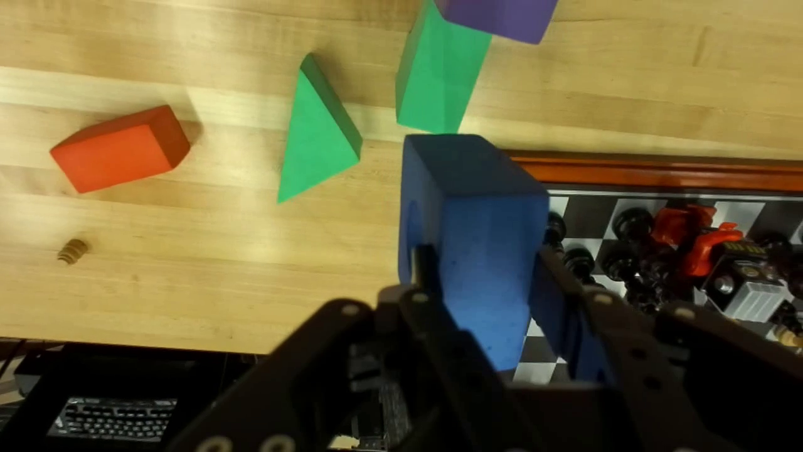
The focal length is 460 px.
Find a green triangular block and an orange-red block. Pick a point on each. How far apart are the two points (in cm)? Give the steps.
Green triangular block: at (324, 140), depth: about 30.8 cm
Orange-red block: at (127, 149), depth: about 31.0 cm
Offset across the image: about 13.3 cm
Depth offset = 31.0 - 30.8 = 0.2 cm
Distance = sqrt(offset across the image^2 + depth offset^2) = sqrt(13.3^2 + 0.2^2) = 13.3 cm
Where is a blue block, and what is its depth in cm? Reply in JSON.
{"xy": [475, 203], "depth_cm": 14.5}
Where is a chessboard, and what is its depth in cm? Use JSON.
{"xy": [765, 212], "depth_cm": 37.2}
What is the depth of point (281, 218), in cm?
39.1
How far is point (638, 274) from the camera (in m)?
0.358
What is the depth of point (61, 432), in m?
0.880
